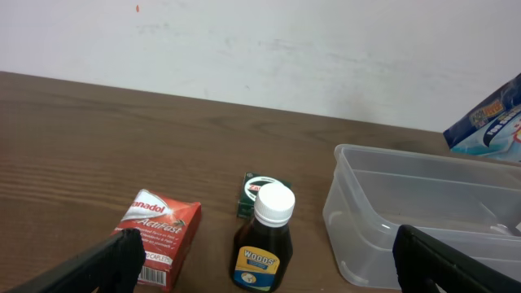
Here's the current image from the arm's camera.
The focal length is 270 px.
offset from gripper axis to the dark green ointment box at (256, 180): 1cm to the left and 12cm down
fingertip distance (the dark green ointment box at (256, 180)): 25cm
